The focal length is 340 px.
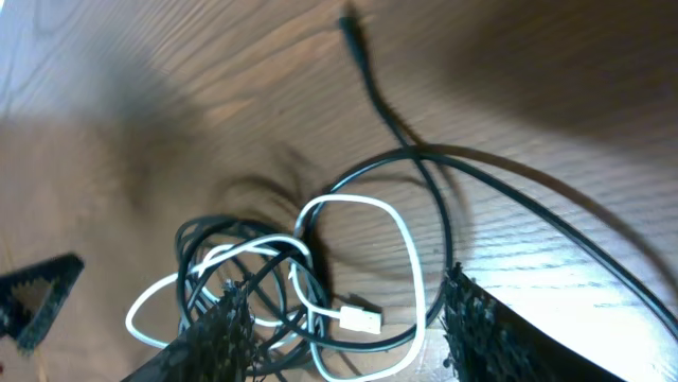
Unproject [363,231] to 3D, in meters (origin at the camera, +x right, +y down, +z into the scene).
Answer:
(0.017, 0.026, 0.210)

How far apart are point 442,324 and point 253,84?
0.210m

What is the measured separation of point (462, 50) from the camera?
0.529 ft

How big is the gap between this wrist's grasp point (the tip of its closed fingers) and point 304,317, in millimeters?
164

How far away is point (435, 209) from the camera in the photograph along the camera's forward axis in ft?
0.595

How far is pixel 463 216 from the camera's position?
0.174 meters

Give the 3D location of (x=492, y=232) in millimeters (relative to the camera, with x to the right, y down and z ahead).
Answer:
(76, 21, 167)

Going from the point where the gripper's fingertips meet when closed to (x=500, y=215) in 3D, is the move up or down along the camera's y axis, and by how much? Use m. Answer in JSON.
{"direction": "up", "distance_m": 0.022}

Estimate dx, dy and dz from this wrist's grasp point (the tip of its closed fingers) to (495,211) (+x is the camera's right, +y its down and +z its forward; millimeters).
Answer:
(77, -24, 70)

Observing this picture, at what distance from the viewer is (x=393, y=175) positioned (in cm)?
19.2

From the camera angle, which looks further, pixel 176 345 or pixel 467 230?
pixel 467 230

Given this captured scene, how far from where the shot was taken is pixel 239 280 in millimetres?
288

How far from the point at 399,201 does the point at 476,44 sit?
0.086m

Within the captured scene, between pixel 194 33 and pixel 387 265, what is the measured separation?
0.229m

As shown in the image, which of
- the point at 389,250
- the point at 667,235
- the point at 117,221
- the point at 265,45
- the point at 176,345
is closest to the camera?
the point at 176,345

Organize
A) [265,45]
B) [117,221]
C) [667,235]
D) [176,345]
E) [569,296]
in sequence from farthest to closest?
[117,221]
[265,45]
[569,296]
[667,235]
[176,345]

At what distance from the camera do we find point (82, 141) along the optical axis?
0.427m

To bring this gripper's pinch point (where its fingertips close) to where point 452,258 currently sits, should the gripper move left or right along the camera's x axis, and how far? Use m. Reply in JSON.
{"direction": "right", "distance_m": 0.062}

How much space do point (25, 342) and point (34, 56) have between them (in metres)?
0.406

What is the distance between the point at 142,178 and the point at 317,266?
0.759ft

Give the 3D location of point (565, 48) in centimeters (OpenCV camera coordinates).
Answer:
(9.4, -5.8, 13.9)

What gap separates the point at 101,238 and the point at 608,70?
52.6 cm

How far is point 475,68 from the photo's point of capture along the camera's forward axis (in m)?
0.160

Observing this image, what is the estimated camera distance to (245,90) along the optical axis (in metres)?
0.247

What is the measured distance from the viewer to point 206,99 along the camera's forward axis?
27.4cm

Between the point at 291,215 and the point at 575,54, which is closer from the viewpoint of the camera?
the point at 575,54

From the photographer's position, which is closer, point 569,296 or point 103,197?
point 569,296
